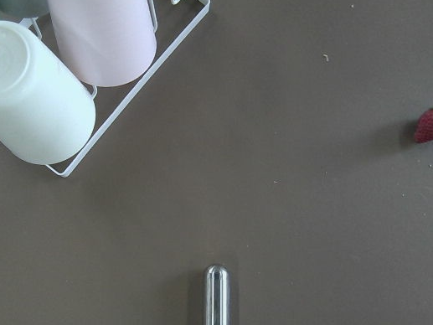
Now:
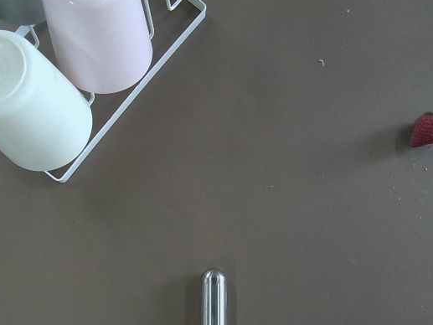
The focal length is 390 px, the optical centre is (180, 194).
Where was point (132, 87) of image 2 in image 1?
[136, 80]
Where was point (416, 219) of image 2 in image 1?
[420, 215]
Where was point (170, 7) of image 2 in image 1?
[173, 0]
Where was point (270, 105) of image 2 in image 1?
[273, 100]
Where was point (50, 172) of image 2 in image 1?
[52, 166]
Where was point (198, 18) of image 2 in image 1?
[202, 11]
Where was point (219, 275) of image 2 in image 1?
[221, 270]
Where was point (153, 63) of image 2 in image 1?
[157, 56]
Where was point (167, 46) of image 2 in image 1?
[170, 39]
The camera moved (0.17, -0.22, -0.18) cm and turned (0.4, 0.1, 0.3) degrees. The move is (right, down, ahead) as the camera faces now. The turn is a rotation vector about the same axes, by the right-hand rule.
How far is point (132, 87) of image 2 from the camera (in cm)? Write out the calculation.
In image 1: (136, 80)
Lens distortion: small
Without the rotation = (136, 80) rotated by (-0.4, -0.1, -0.3) degrees = (135, 83)
Parallax in y = 83 - 87 = -4 px, too small to triangulate
Depth by eye: about 38.8 cm
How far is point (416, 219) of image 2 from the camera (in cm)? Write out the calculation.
In image 1: (420, 215)
Lens distortion: small
Without the rotation = (420, 215) rotated by (-0.4, -0.1, -0.3) degrees = (419, 216)
Parallax in x = 419 - 416 = 3 px, too small to triangulate
Depth by eye: about 38.1 cm
